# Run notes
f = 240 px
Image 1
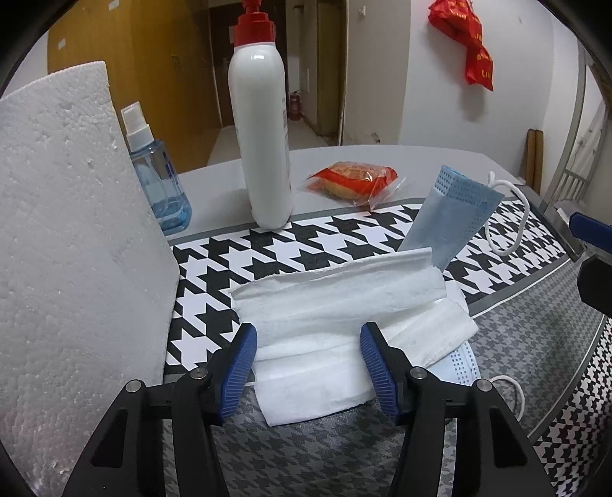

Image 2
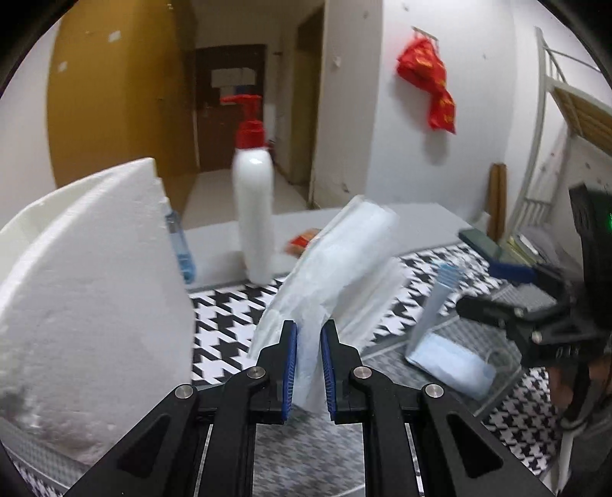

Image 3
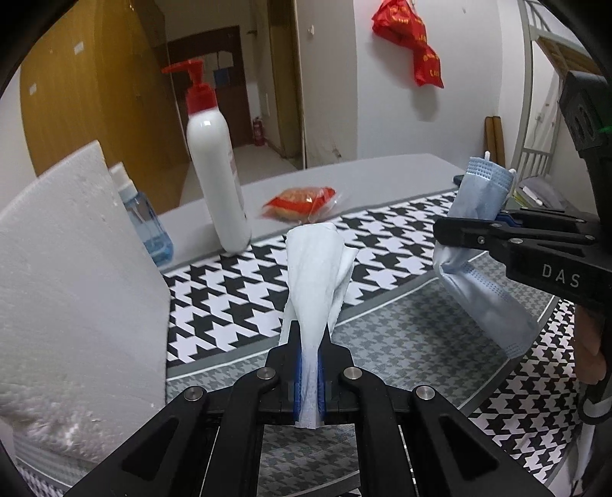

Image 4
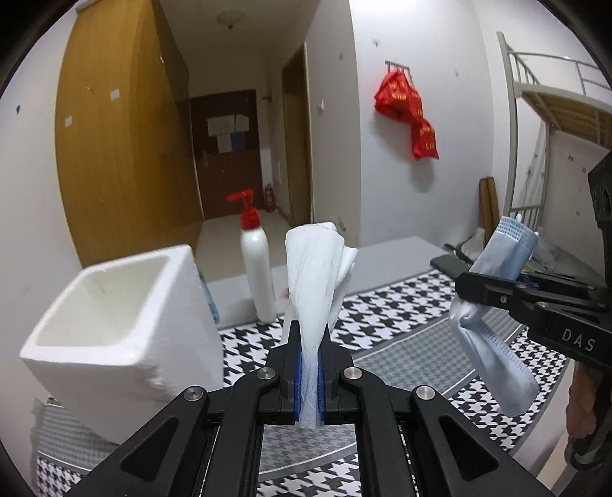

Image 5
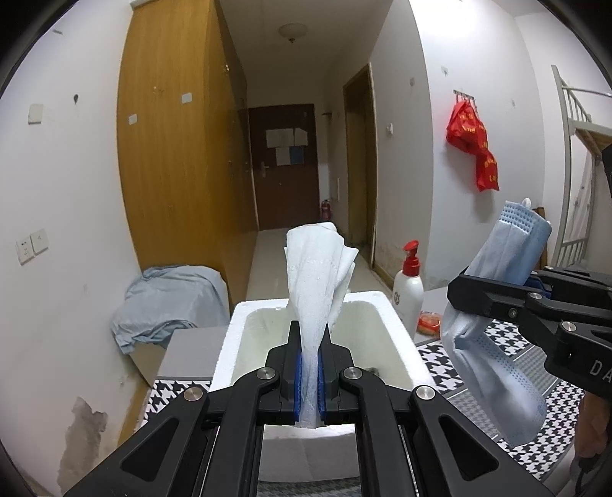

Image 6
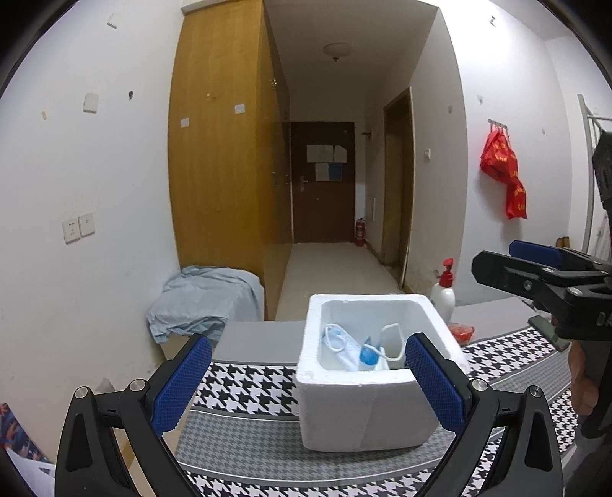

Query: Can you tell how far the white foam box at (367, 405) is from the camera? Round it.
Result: Estimated at 20 cm.
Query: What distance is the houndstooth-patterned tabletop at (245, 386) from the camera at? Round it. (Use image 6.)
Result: 36 cm, roughly.
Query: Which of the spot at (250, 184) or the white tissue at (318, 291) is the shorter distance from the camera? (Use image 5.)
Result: It looks like the white tissue at (318, 291) is nearer.
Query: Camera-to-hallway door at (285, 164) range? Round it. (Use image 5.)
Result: Somewhere near 343 cm.
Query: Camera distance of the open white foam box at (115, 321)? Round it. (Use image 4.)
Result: That's 23 cm.
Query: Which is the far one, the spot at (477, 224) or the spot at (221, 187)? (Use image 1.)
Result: The farther one is the spot at (221, 187).
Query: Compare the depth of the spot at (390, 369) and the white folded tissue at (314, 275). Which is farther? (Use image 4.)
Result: The spot at (390, 369) is deeper.
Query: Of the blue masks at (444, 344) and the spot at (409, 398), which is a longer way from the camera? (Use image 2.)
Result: That would be the blue masks at (444, 344).
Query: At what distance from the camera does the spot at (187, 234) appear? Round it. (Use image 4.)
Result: About 218 cm.
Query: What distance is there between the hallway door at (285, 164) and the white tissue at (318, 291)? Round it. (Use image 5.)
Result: roughly 369 cm
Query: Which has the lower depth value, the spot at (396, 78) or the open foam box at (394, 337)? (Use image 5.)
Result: The open foam box at (394, 337) is in front.
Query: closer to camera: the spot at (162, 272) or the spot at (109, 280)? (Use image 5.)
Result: The spot at (109, 280) is in front.
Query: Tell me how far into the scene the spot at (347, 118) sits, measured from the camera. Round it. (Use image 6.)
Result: I'd estimate 321 cm.
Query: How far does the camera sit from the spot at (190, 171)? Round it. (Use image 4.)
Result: Its depth is about 271 cm.
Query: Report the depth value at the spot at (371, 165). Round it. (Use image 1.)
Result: The depth is 21 cm.
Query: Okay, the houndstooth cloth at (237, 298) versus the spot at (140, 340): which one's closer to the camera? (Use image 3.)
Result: I'd say the spot at (140, 340).
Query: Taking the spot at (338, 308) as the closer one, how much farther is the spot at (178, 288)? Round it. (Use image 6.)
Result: Roughly 87 cm farther from the camera.
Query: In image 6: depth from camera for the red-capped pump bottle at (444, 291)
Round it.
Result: Its depth is about 38 cm.
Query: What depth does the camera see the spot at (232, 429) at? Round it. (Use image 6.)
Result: That's 28 cm.
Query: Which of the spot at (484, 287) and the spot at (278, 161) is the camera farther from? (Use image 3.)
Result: The spot at (278, 161) is farther.
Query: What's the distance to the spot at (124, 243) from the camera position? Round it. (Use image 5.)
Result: The camera is 106 cm from the spot at (124, 243).
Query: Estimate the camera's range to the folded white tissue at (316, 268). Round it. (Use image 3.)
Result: 12 cm, roughly.
